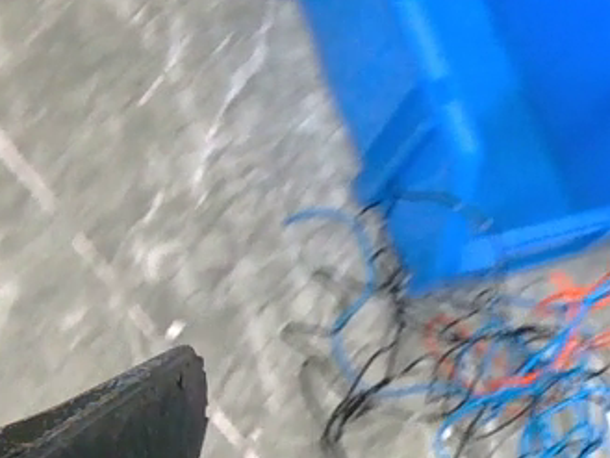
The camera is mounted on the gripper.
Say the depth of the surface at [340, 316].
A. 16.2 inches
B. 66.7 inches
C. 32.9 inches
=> A. 16.2 inches
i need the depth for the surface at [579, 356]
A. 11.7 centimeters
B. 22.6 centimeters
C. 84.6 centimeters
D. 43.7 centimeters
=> D. 43.7 centimeters
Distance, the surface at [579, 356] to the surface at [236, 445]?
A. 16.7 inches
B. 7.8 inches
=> B. 7.8 inches
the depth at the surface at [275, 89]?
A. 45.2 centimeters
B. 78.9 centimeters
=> A. 45.2 centimeters
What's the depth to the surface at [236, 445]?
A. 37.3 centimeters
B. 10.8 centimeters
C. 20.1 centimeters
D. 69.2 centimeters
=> A. 37.3 centimeters
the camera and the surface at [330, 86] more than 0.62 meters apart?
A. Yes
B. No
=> B. No
